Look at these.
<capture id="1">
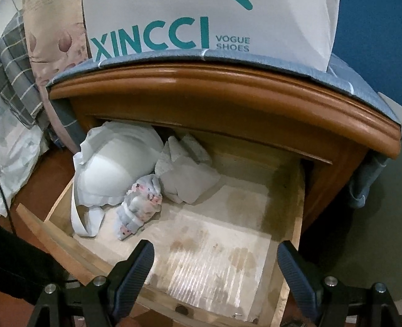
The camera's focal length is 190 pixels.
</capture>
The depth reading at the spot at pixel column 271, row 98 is 13.1 centimetres.
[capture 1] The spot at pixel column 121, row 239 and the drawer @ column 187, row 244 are 11.0 centimetres apart.
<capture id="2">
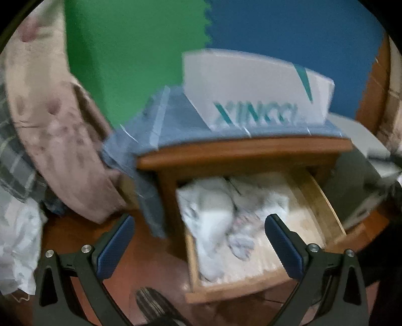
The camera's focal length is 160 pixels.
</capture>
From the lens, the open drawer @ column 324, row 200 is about 30.2 centimetres away.
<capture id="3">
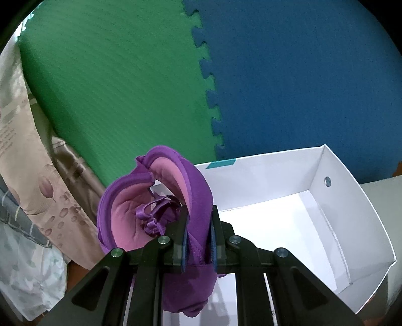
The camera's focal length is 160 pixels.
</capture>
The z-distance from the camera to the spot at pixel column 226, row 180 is 23.3 centimetres.
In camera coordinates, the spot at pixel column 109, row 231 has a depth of 12.1 centimetres.
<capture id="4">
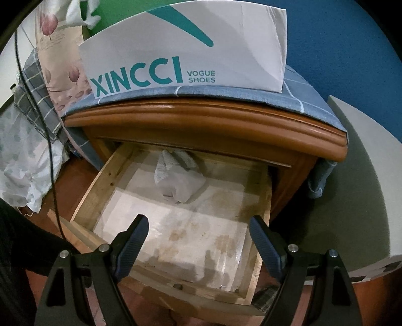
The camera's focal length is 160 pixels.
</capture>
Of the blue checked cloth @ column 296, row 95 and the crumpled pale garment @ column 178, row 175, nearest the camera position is the blue checked cloth.
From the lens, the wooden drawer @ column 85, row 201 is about 26.7 centimetres away.
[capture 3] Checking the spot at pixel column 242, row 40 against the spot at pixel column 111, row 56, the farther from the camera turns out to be the spot at pixel column 111, row 56.
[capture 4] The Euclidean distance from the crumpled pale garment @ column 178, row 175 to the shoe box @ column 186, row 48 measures 23.9 centimetres.
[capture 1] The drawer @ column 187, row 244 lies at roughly 26.1 centimetres from the camera.
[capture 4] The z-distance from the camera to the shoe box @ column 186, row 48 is 13.1 centimetres.
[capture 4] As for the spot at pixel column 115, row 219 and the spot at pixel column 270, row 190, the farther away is the spot at pixel column 115, row 219.
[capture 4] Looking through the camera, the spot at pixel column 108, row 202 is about 33.2 centimetres away.
